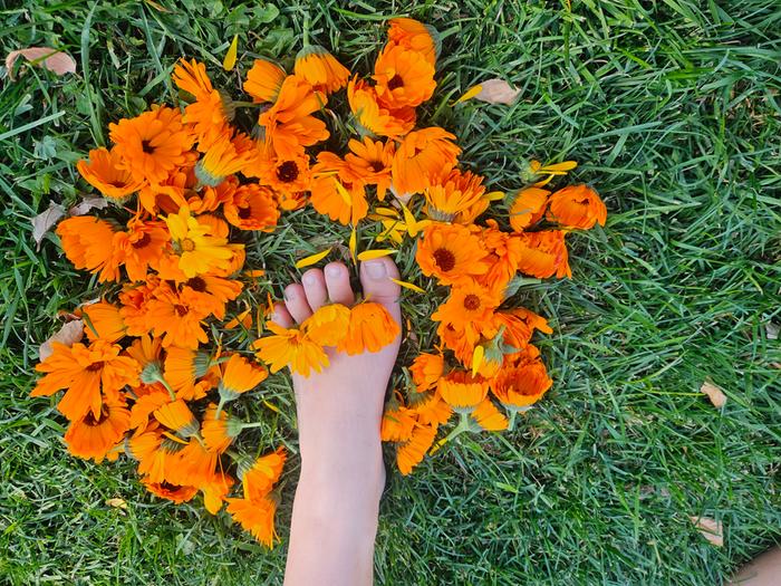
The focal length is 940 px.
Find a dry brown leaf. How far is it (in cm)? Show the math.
Pixel: (42, 59)
Edges: (6, 57), (75, 63)
Apparent size = √((75 − 6)² + (63 − 57)²) = 69 px
Real size ≈ 4.5 cm
Depth = focal length × real size / apparent size = 940 × 4.5 / 69 = 61.3 cm
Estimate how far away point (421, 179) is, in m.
0.602
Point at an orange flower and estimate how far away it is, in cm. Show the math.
Pixel: (85, 376)
Edges: (30, 393), (137, 365)
Apparent size = √((137 − 30)² + (393 − 365)²) = 111 px
Real size ≈ 7.1 cm
Depth = focal length × real size / apparent size = 940 × 7.1 / 111 = 60.1 cm
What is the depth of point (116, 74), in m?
0.620
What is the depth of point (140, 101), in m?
0.616
